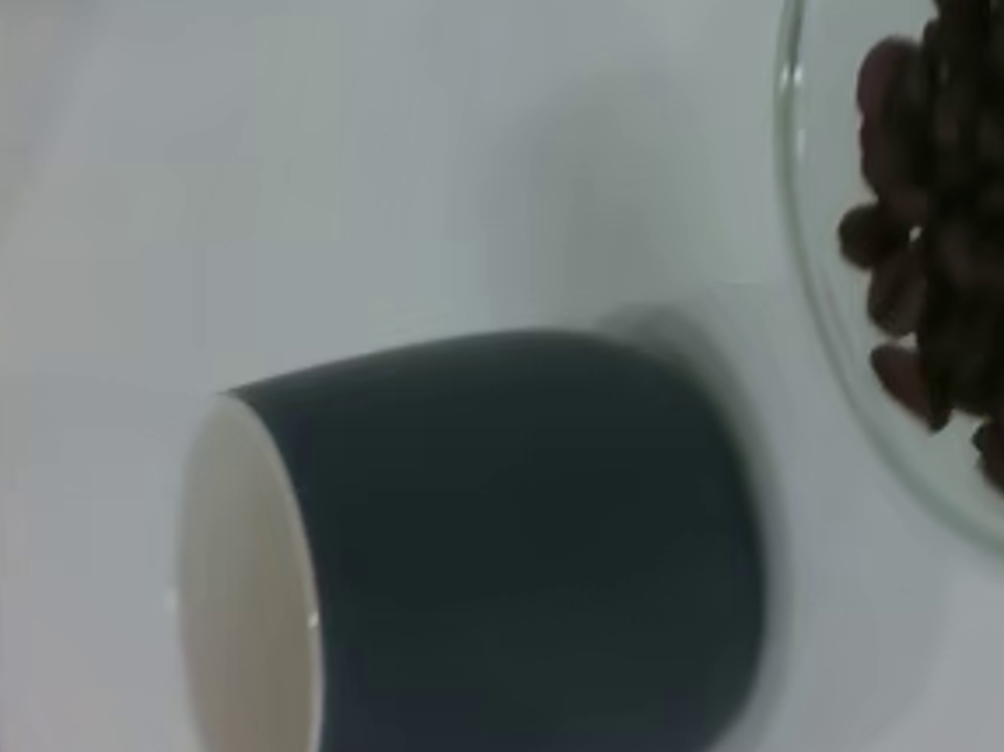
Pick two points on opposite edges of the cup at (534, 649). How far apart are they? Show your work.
Real size ≈ 10.9 cm
Edge pixels: (190, 699), (761, 617)
Size in pixels = √((761 − 190)² + (699 − 617)²) = 577 px
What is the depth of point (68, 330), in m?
0.796
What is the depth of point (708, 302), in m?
0.406
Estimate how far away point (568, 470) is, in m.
0.373
